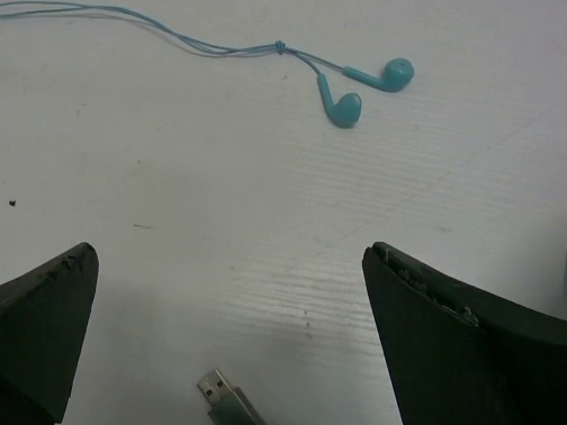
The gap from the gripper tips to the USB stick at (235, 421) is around 0.089 m.
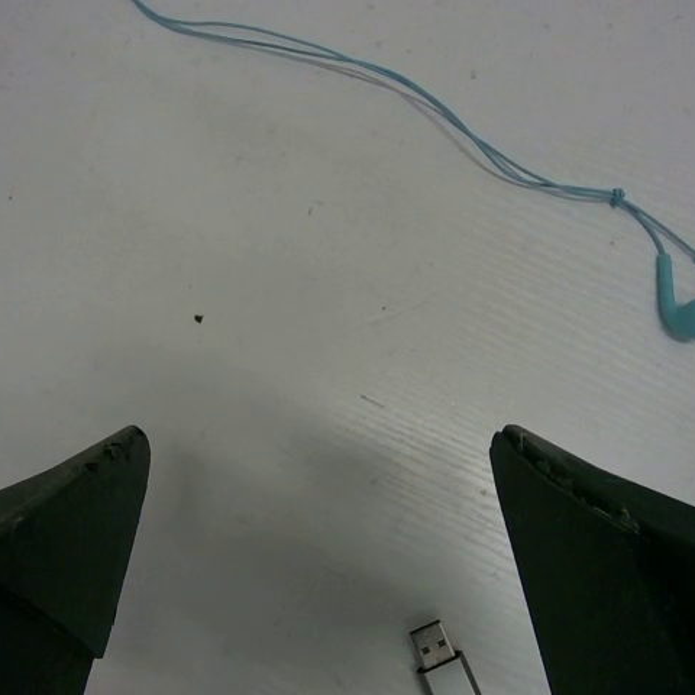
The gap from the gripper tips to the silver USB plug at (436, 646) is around 0.097 m.
